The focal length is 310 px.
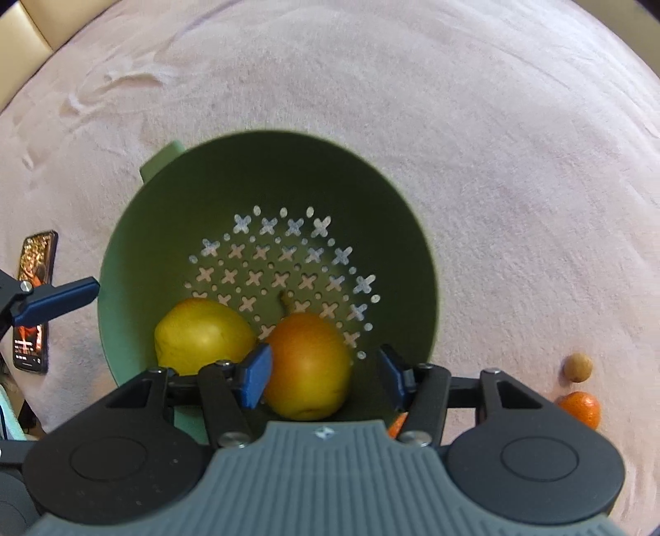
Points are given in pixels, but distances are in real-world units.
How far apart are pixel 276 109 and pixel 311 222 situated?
13.4cm

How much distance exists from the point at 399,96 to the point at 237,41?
23.3cm

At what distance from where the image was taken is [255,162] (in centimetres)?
18.6

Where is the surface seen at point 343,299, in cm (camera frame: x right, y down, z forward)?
(1.3, 1.6, 22.6)

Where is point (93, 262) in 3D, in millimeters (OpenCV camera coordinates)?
(-220, -15, 234)

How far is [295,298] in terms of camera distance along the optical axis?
22.6cm

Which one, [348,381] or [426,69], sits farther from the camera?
[426,69]

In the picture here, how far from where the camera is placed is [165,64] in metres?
0.303

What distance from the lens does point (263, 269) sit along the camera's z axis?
232 millimetres

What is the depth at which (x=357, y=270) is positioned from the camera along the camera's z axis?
0.739 ft

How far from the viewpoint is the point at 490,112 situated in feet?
0.899

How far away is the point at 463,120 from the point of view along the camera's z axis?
0.269 meters

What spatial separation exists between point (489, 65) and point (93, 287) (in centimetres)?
48.0

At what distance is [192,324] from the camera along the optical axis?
0.556ft

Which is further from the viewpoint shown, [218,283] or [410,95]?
[410,95]

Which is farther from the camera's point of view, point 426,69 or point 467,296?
point 426,69

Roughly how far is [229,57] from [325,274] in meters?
0.304

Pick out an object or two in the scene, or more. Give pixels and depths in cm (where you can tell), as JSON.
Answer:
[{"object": "small brown nut", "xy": [578, 367], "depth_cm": 18.8}, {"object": "phone", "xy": [36, 258]}, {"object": "red-orange pear", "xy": [307, 365], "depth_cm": 16.9}, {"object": "yellow pear", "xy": [202, 336], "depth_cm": 16.8}, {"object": "green colander", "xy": [384, 194], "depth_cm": 16.2}]
